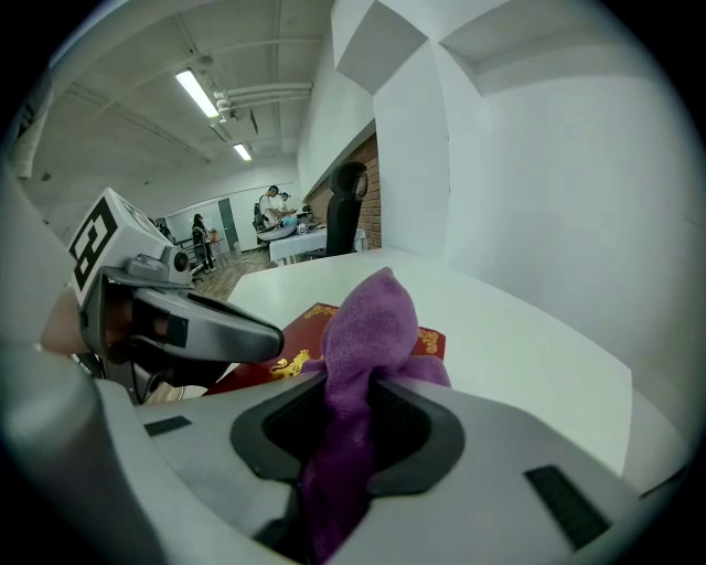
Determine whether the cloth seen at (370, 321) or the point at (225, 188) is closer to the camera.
The closer one is the cloth seen at (370, 321).
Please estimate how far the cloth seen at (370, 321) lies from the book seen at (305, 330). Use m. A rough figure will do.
Straight line: 0.11 m.
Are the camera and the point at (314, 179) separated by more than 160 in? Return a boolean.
False
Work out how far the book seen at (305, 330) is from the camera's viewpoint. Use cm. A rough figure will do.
About 18 cm from the camera.
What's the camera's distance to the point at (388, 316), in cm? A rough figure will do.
10 cm from the camera.
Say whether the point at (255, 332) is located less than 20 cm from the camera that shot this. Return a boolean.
True
